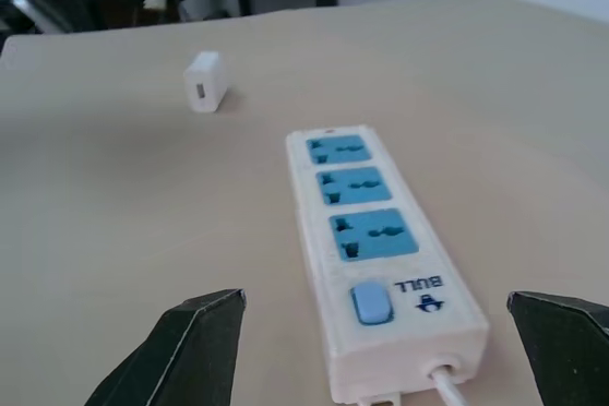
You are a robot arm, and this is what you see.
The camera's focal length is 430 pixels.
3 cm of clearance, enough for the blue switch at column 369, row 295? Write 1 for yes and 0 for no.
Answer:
1
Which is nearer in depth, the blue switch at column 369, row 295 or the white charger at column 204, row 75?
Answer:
The blue switch is closer.
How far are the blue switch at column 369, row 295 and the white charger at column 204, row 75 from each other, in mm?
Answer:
Looks like 292 mm.
